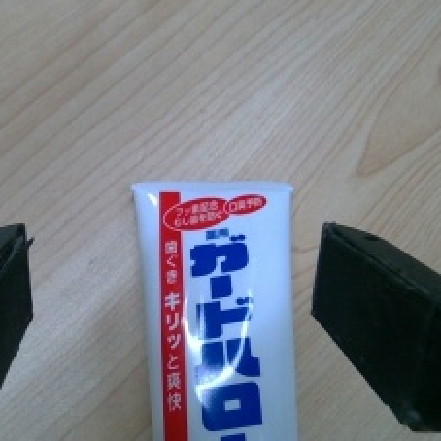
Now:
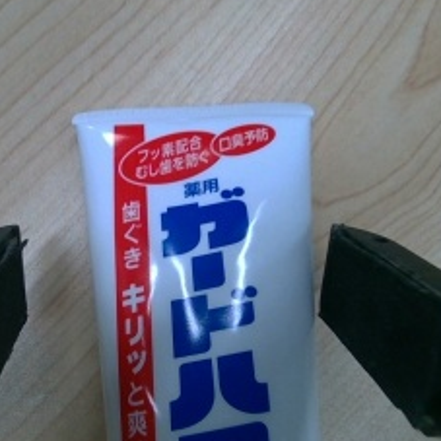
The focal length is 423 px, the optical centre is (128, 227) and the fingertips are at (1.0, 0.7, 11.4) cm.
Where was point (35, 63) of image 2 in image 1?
[105, 148]
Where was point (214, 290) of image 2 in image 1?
[225, 299]
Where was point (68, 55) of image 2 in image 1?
[127, 144]
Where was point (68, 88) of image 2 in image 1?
[127, 166]
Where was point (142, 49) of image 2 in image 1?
[178, 142]
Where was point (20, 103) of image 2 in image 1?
[93, 175]
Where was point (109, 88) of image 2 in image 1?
[155, 167]
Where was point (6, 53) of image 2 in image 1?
[85, 141]
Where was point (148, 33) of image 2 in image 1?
[182, 132]
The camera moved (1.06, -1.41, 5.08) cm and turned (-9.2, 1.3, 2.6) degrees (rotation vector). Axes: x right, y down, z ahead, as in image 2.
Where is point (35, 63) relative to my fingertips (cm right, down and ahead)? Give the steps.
In image 1: (105, 148)
Lens distortion: small
Without the rotation = (105, 148) rotated by (9.2, -1.3, -2.6) degrees = (89, 76)
Disparity in x = 89 − 35 = 54 px
Pixels from centre = 89 − 128 = -39 px
Depth = (focal length × move right − pixels from centre × move ahead) ÷ disparity = (423 × 1.06 − (-39) × 5.08) ÷ 54 = (448.38 − (-198.12)) ÷ 54 = 646.5 ÷ 54 = 12.0 cm
Right of the camera = (x − centre x) × depth ÷ focal length = (35 − 128) × 12.0 ÷ 423 = -2.6 cm
Down from the camera = (y − centre y) × depth ÷ focal length = (63 − 227) × 12.0 ÷ 423 = -4.7 cm
From the fingertips = (right, down, depth) − fingertips = (-2.6, -4.7, 12.0) − (1.0, 0.7, 11.4) = (-3.6, -5.4, 0.6) cm
Between the fingers? no
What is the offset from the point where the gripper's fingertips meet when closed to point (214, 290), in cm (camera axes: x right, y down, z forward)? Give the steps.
In image 1: (225, 299)
Lens distortion: small
Without the rotation = (225, 299) rotated by (9.2, -1.3, -2.6) degrees = (215, 226)
Disparity in y = 226 − 290 = -64 px
Pixels from centre = 226 − 227 = -1 px
Depth = (focal length × move down − pixels from centre × move ahead) ÷ disparity = (423 × (-1.41) − (-1) × 5.08) ÷ (-64) = (-596.43 − (-5.08)) ÷ (-64) = -591.35 ÷ (-64) = 9.2 cm
Right of the camera = (x − centre x) × depth ÷ focal length = (214 − 128) × 9.2 ÷ 423 = 1.9 cm
Down from the camera = (y − centre y) × depth ÷ focal length = (290 − 227) × 9.2 ÷ 423 = 1.4 cm
From the fingertips = (right, down, depth) − fingertips = (1.9, 1.4, 9.2) − (1.0, 0.7, 11.4) = (0.9, 0.7, -2.2) cm
Between the fingers? yes
